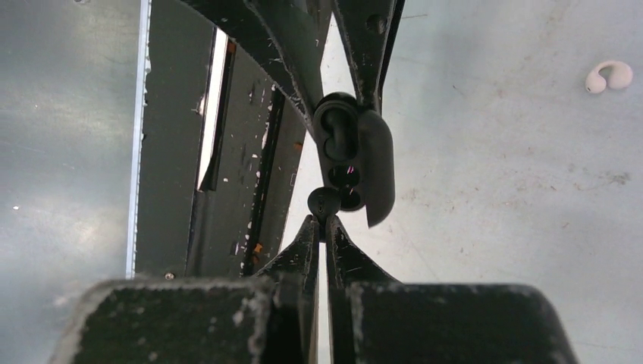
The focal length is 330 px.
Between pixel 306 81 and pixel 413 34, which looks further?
pixel 413 34

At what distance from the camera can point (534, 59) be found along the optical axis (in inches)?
9.97

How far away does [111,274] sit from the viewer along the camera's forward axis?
362mm

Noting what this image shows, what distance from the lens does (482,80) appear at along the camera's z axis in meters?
0.262

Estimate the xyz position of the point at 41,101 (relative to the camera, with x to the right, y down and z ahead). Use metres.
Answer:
(-0.275, -0.079, 0.314)

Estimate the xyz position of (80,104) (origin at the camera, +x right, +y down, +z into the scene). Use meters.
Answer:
(-0.233, -0.075, 0.309)

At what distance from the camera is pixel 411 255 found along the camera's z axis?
31.2cm

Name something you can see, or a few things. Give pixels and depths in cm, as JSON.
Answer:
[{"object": "pale C-shaped earbud", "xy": [610, 76], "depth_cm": 24.4}]

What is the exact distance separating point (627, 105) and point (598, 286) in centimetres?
16.2

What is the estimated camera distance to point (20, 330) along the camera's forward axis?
40.4cm

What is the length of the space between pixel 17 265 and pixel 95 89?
242mm

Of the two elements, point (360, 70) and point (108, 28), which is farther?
point (108, 28)

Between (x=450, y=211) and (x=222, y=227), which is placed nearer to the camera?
(x=450, y=211)

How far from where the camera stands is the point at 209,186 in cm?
31.8

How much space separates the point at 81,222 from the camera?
1.139ft

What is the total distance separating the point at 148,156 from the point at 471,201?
30.5 centimetres

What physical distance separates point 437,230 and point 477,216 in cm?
3.7

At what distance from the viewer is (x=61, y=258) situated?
14.37 inches
